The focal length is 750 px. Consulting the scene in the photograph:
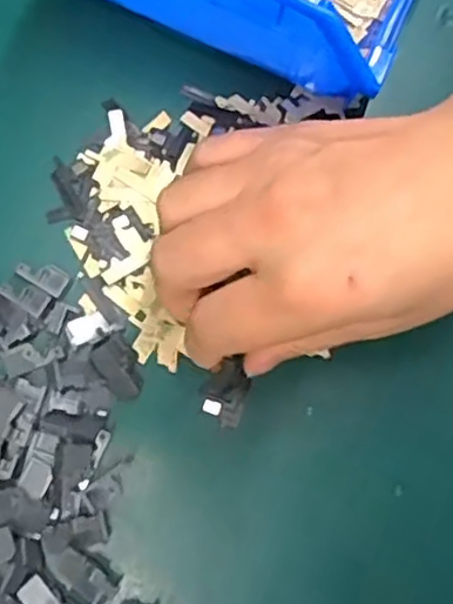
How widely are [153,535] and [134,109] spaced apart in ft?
0.53

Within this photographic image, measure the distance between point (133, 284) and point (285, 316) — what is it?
3.21 inches

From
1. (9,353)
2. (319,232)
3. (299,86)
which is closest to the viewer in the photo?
(319,232)

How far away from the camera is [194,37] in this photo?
296 mm

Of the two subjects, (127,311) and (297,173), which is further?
(127,311)

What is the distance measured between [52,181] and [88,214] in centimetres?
2.1

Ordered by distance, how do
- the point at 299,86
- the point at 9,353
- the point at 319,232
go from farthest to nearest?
the point at 299,86 > the point at 9,353 > the point at 319,232

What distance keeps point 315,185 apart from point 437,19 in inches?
5.57

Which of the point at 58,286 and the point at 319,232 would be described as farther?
the point at 58,286

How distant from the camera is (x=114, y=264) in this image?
0.914ft

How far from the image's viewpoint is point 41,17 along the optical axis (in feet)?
0.97

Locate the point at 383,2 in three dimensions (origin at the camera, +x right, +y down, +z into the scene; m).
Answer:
(0.062, -0.118, 0.292)

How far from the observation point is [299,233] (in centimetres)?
21.4

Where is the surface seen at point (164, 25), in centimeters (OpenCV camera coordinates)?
(-2.5, -11.4, 29.8)

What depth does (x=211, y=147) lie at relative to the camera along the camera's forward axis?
9.95 inches

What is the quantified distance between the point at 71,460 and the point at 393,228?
0.13m

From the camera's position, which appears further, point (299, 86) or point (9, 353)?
point (299, 86)

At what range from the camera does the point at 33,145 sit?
286 millimetres

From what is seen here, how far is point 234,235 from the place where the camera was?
0.22 m

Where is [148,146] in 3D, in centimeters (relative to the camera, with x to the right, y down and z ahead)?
(-3.1, -6.2, 29.0)

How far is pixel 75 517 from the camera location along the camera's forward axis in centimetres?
25.8

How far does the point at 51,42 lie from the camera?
29.4 cm

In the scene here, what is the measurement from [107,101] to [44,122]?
0.03 meters
